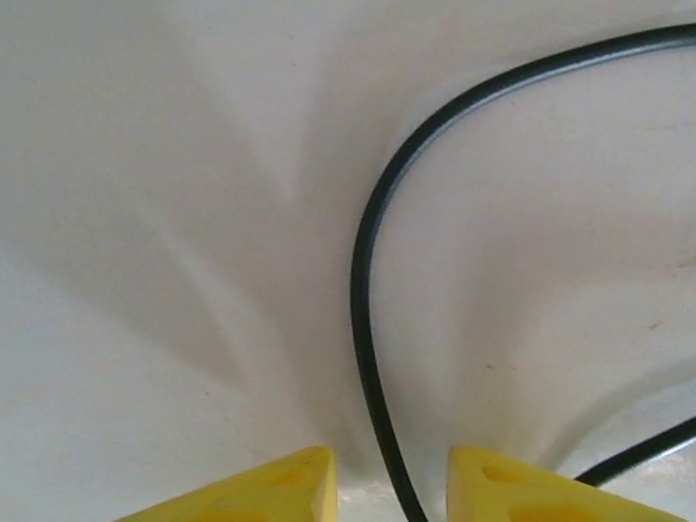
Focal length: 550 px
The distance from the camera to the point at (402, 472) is 3.7 inches.
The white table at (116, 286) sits 3.8 inches from the camera.
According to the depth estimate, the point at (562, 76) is 3.3 inches from the camera.
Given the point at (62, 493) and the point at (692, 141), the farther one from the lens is the point at (62, 493).
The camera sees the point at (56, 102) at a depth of 3.6 inches.
